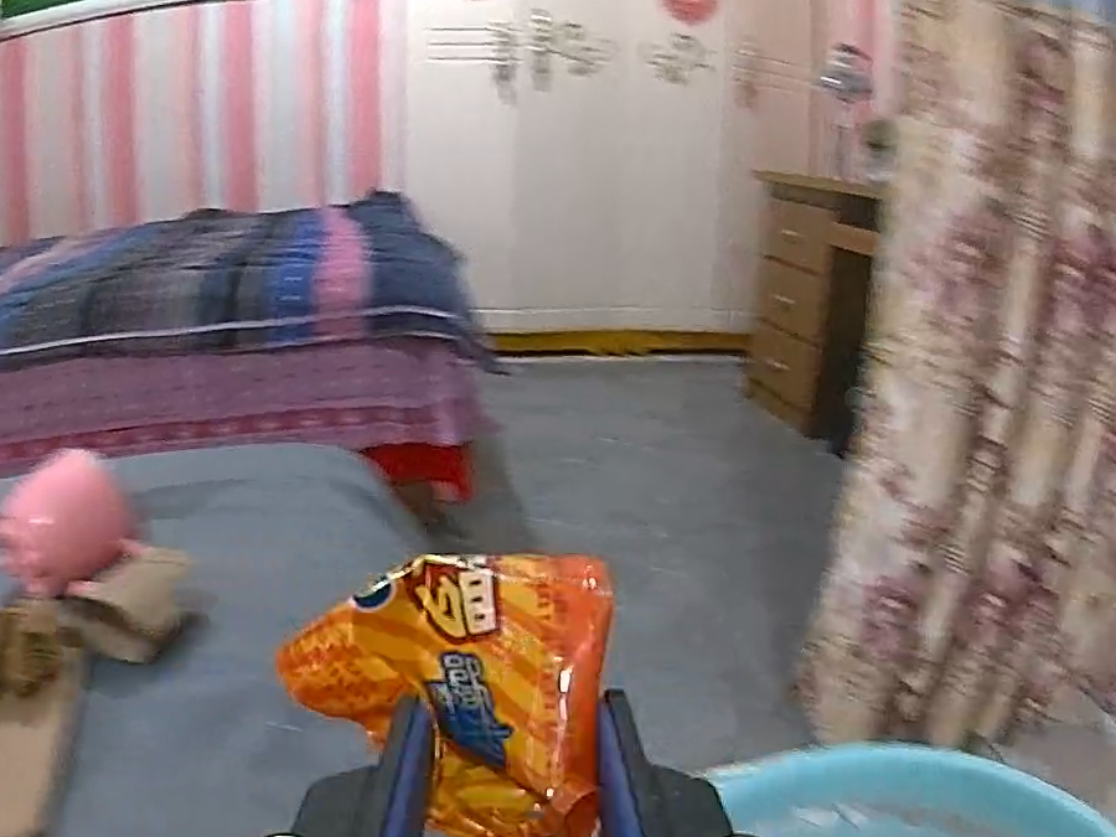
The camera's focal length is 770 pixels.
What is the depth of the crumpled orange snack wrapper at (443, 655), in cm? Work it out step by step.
Real size ≈ 4.7 cm
Edge pixels: (432, 827), (450, 555)
Size in the image = √((450 - 432)² + (827 - 555)²) = 273 px
Distance = focal length × real size / size in the image = 770 × 4.7 / 273 = 13.3 cm
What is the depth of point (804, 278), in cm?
198.5
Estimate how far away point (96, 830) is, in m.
0.255
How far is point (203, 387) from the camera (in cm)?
123.7
